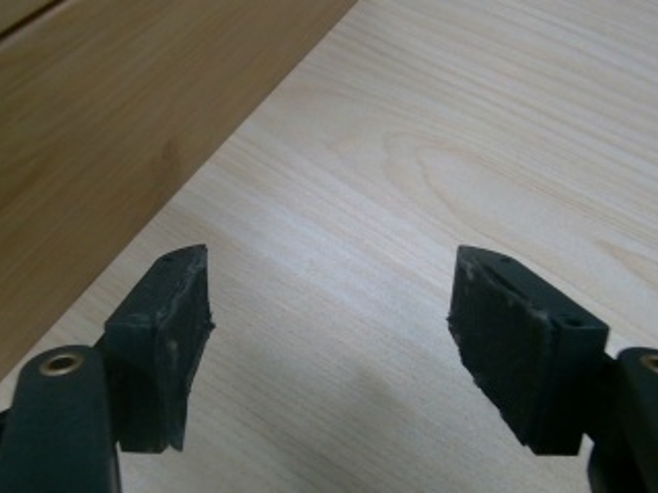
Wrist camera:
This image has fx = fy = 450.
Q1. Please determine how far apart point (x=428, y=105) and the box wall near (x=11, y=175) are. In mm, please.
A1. roughly 150 mm

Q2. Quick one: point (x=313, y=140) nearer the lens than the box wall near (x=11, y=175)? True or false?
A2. False.

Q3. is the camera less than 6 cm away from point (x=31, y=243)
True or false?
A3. False.

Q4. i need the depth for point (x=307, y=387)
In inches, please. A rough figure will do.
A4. Roughly 5 in.

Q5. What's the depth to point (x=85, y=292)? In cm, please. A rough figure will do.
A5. Close to 12 cm.

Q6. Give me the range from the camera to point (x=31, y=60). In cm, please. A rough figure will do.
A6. Somewhere near 7 cm.

